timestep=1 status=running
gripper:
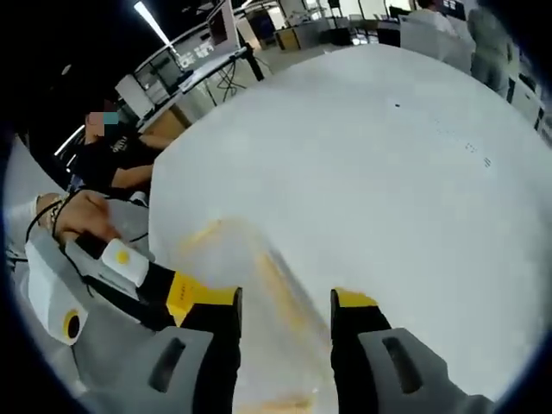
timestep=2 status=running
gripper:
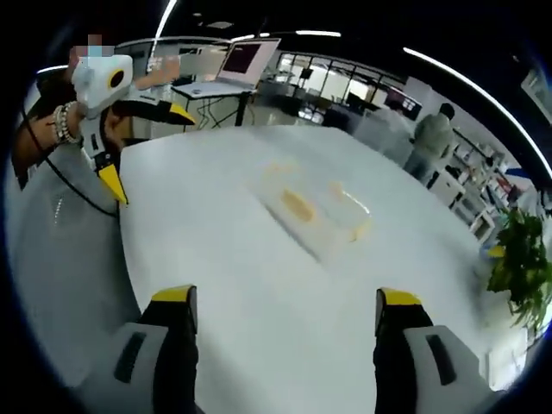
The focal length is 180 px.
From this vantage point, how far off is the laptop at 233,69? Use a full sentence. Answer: The depth of the laptop at 233,69 is 24.5 in.
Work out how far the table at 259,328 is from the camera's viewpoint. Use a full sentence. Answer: In this image, the depth of the table at 259,328 is roughly 7.1 in.
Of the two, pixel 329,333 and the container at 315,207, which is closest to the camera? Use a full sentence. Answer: Between pixel 329,333 and the container at 315,207, the one more in the foreground is pixel 329,333.
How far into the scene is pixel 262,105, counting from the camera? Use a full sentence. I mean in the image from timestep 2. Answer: Pixel 262,105 lies at roughly 183.1 in from the camera.
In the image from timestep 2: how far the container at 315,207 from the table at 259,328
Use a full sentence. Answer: In the real scene, the container at 315,207 and the table at 259,328 are separated by 10.4 in, point to point.
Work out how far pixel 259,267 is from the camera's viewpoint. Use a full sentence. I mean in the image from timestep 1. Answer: The picture puts pixel 259,267 at a depth of 8.4 in.
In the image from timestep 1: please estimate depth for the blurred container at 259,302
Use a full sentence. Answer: The distance from the camera to the blurred container at 259,302 is 7.5 in.
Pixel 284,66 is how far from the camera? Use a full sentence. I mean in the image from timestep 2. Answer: The camera sees pixel 284,66 at a depth of 178.3 in.
